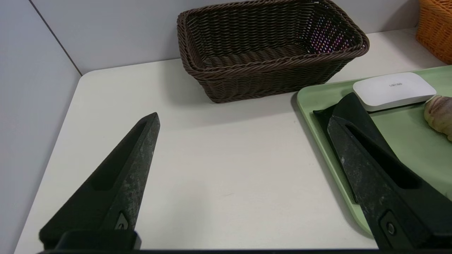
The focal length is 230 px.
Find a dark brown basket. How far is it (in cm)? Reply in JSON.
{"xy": [268, 53], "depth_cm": 49.5}
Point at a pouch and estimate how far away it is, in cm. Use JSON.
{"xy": [356, 109], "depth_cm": 34.6}
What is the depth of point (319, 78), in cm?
40.4
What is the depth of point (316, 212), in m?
0.292
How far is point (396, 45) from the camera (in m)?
0.512
